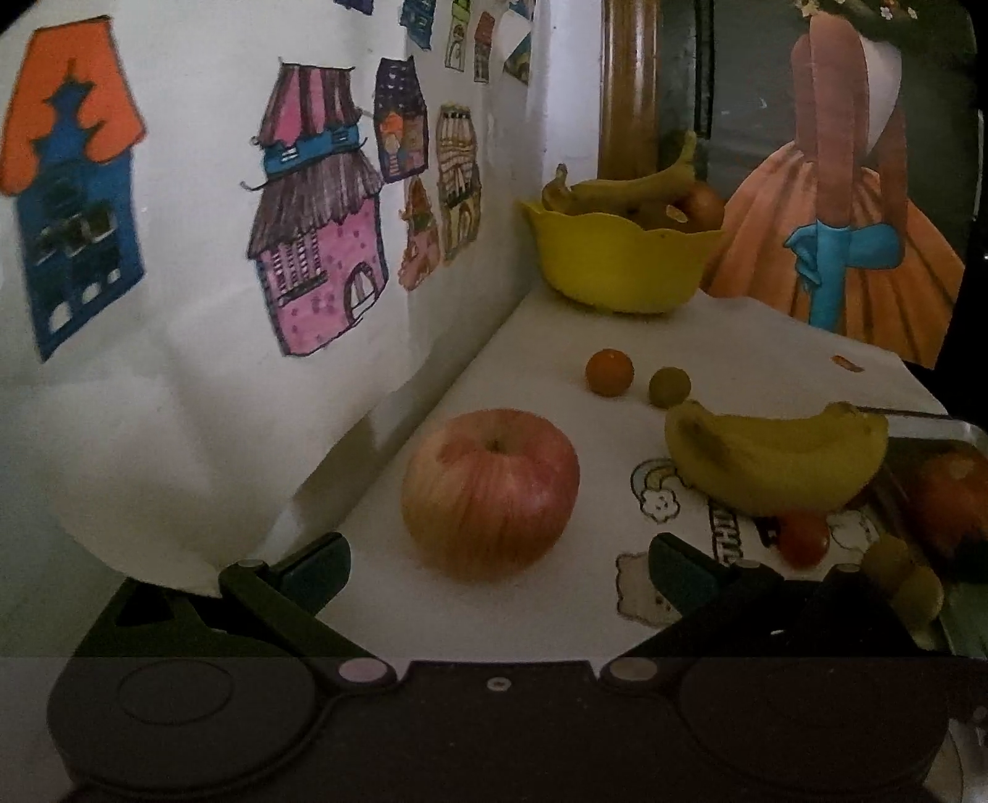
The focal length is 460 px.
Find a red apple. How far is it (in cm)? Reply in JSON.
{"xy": [488, 489], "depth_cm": 14.6}
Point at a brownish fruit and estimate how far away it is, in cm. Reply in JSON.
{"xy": [609, 369], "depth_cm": 29.4}
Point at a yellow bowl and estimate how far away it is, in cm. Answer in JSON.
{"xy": [602, 260], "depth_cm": 38.5}
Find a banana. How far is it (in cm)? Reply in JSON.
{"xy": [763, 467], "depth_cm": 19.0}
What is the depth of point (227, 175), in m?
0.105
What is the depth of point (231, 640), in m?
0.062
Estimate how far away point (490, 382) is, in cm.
31.0
